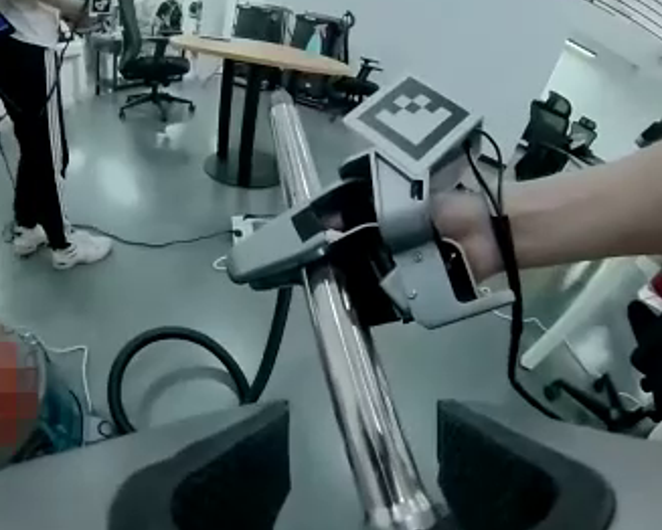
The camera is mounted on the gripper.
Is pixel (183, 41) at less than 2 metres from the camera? yep
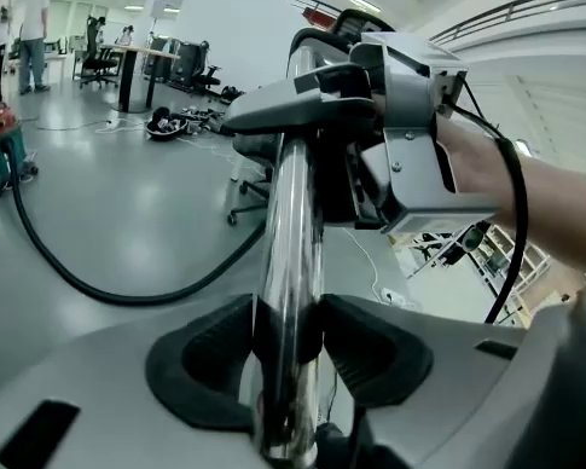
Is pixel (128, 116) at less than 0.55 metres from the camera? nope
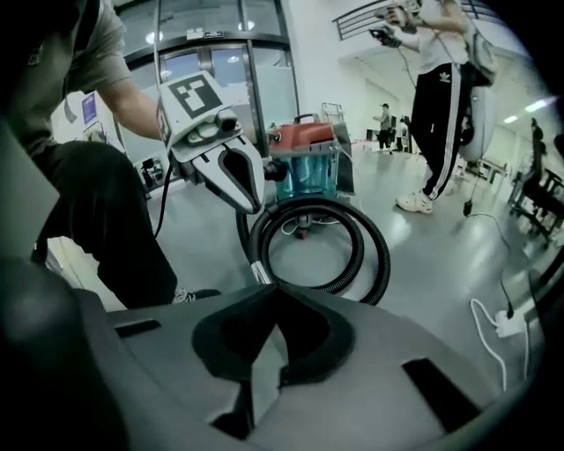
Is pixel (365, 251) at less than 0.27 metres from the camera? nope
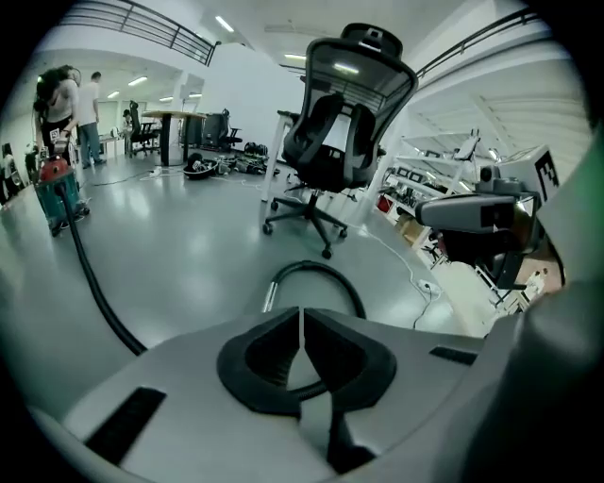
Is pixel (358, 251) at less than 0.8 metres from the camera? nope
